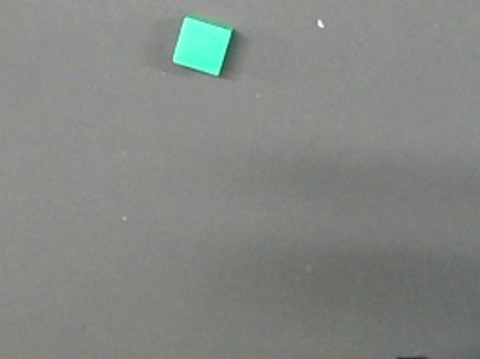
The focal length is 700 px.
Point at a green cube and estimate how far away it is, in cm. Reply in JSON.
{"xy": [204, 42], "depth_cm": 53.8}
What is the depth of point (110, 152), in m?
0.57
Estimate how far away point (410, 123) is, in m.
0.56
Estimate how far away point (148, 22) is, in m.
0.55
